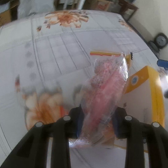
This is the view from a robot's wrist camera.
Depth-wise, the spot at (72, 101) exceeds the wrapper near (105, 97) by 1.7 inches.
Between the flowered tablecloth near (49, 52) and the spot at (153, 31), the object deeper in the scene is the spot at (153, 31).
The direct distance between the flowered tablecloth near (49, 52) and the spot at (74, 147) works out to 6.3 inches.
